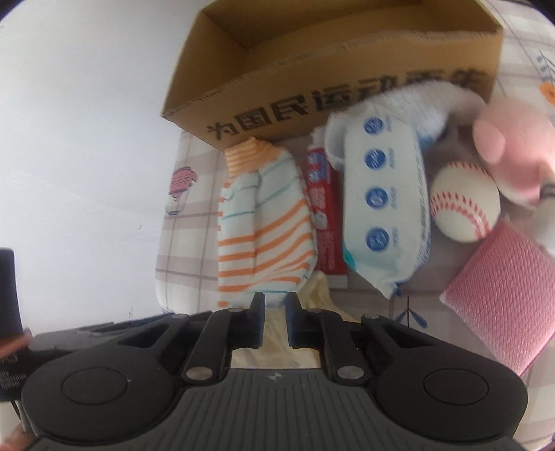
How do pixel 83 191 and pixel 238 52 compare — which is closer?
pixel 238 52

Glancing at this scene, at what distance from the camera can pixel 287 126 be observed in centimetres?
23.9

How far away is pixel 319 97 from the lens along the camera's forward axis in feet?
0.635

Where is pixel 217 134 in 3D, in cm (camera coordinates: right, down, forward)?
(-6.2, -10.9, 25.5)

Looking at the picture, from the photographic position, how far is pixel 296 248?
0.215 m

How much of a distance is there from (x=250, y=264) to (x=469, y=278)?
196mm

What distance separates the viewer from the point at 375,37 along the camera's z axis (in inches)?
4.84

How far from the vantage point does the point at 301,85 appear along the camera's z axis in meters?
0.181

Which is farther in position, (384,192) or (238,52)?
(238,52)

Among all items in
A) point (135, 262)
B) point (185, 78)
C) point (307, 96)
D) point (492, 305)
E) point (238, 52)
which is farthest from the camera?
point (135, 262)

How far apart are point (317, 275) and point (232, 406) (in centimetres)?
17.4

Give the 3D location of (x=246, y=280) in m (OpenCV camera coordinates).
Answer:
(-0.028, 0.042, 0.250)

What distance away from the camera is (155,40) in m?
0.570

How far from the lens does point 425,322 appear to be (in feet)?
0.583

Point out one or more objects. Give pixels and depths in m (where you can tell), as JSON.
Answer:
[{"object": "open cardboard box", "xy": [312, 69], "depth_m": 0.163}, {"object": "pink plush toy", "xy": [510, 149]}, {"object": "wipes pack", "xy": [385, 208], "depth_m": 0.139}, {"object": "white wall", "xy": [87, 139], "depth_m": 0.471}, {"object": "cream cloth", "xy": [319, 295], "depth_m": 0.210}, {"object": "baseball", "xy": [465, 201], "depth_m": 0.131}]

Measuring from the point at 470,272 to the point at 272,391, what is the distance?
17.6cm

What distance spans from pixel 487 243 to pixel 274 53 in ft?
1.149

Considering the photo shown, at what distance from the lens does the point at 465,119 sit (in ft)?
0.477
